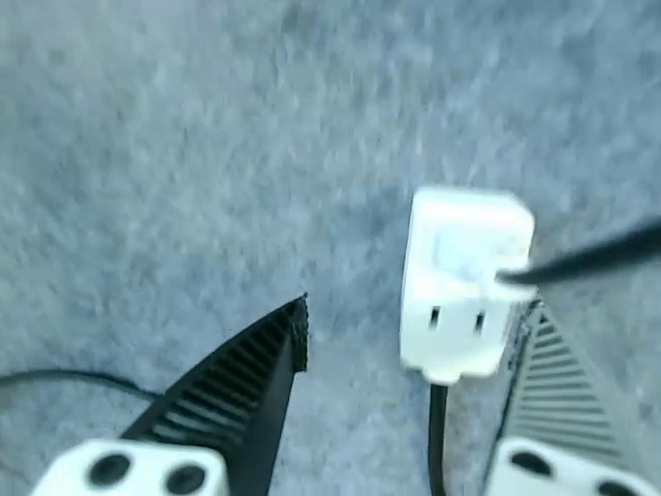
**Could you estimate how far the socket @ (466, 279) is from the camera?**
11.8 centimetres.

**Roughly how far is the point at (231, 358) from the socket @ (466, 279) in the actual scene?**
6.0 centimetres.

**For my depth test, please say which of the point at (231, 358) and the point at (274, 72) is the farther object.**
The point at (274, 72).

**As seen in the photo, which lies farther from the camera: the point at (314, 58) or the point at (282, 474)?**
The point at (282, 474).

